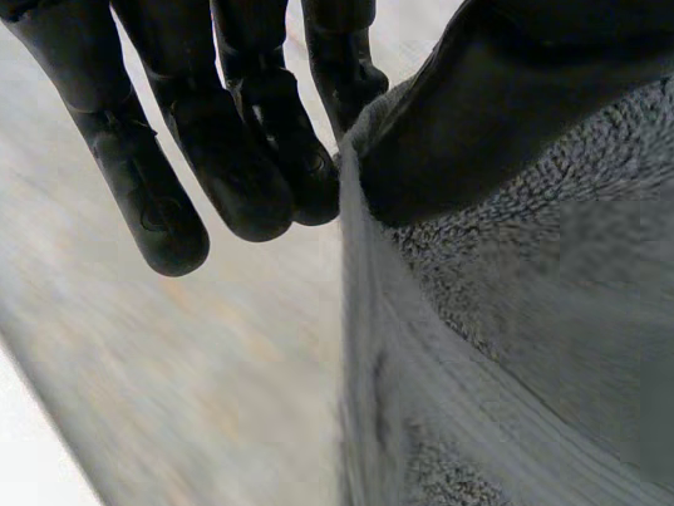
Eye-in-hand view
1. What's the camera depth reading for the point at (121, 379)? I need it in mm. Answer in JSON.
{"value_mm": 613}
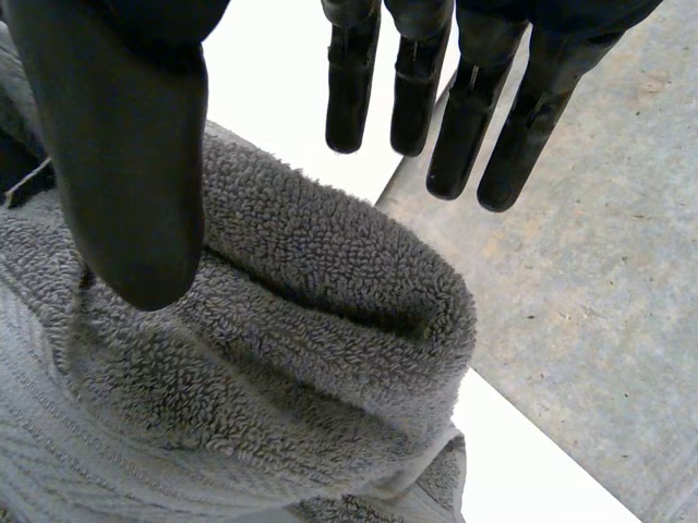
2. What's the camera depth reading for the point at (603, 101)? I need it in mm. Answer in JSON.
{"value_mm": 547}
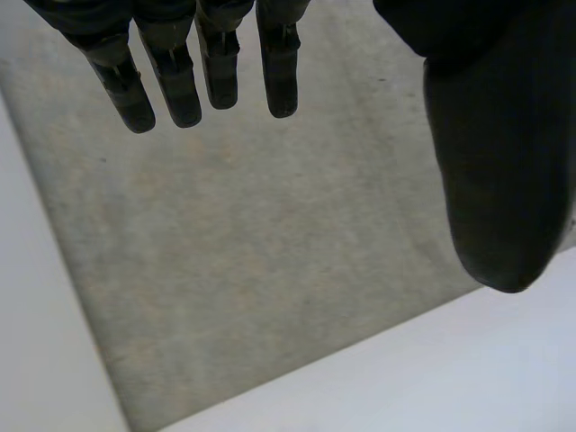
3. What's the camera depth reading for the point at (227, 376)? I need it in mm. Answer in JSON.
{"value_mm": 611}
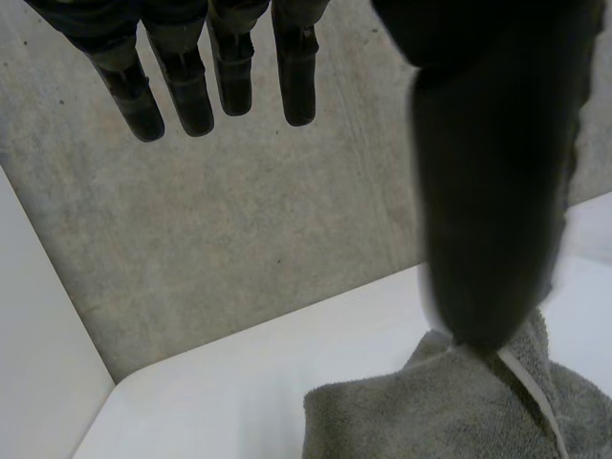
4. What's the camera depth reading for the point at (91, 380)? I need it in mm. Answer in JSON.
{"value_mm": 615}
